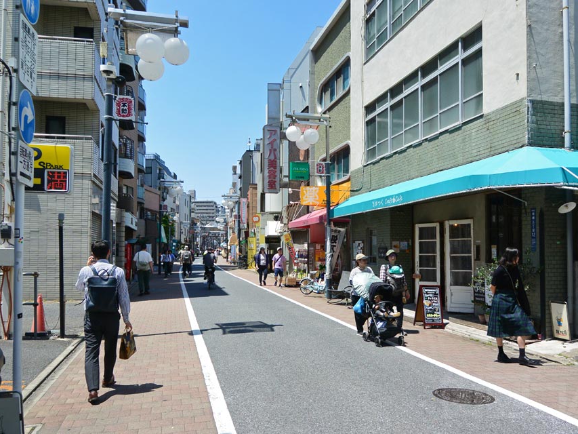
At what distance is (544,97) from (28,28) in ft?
28.1

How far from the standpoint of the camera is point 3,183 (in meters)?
15.4

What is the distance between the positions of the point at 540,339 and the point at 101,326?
24.8 ft

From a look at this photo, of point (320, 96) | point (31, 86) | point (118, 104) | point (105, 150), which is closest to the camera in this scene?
point (31, 86)

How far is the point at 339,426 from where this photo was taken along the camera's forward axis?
16.0 ft

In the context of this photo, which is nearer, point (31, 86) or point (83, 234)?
point (31, 86)

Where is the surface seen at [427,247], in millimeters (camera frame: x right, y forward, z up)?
(4059, 14485, -900)

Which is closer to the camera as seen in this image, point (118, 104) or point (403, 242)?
point (118, 104)

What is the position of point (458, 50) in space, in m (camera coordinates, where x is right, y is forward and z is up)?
(4.14, 12.11, 4.07)

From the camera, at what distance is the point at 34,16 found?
5.51 meters

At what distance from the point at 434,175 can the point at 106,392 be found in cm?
891

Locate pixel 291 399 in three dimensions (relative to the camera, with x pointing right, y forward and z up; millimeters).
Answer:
(25, 5825, -2128)

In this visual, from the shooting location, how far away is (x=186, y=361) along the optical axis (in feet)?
26.2

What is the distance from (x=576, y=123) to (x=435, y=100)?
4.36 m

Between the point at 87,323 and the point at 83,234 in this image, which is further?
the point at 83,234

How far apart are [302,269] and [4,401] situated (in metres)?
20.9

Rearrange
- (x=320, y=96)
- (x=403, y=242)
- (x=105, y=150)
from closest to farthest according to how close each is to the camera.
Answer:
(x=105, y=150)
(x=403, y=242)
(x=320, y=96)

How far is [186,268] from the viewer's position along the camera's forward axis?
32.5 m

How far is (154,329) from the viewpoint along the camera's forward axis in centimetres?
1123

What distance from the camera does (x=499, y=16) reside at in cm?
1021

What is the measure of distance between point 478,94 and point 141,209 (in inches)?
1749

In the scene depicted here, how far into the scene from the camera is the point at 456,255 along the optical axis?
512 inches

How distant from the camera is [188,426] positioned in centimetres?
500
